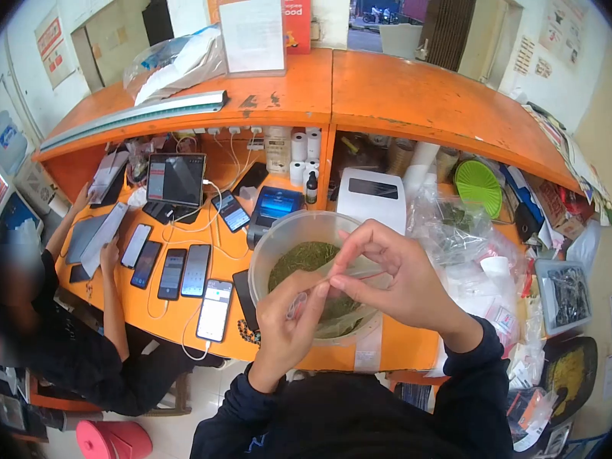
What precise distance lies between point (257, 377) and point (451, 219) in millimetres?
618

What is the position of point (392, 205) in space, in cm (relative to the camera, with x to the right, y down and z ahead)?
(21.0, -5.9, 55.0)

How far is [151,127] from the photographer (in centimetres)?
39.3

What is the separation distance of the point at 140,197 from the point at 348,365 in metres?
0.90

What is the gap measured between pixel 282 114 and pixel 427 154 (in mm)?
413

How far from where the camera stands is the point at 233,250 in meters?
0.66

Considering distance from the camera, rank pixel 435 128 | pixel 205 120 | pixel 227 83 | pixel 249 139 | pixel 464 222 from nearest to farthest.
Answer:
1. pixel 435 128
2. pixel 205 120
3. pixel 227 83
4. pixel 464 222
5. pixel 249 139

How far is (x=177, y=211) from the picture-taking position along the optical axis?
0.73m

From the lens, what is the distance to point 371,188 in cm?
57.2

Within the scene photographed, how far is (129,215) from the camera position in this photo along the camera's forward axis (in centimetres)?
71.4

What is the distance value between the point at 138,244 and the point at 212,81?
568 millimetres

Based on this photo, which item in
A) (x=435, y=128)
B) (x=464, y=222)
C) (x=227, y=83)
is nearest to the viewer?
(x=435, y=128)

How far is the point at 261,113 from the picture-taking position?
1.242 feet

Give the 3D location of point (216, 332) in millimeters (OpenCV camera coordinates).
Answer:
(-224, 258, 523)

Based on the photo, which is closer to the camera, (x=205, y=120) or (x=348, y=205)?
(x=205, y=120)

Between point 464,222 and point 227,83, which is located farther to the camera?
point 464,222

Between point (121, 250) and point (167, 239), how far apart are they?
0.674 feet

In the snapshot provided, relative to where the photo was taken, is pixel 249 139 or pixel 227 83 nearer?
pixel 227 83

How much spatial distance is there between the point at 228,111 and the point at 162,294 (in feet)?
1.71

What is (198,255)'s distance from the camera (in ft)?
2.11

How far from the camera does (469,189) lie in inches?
28.35

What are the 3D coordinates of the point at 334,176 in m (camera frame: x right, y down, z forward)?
(0.101, -0.191, 0.833)

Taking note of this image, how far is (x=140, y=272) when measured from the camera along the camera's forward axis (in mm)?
602
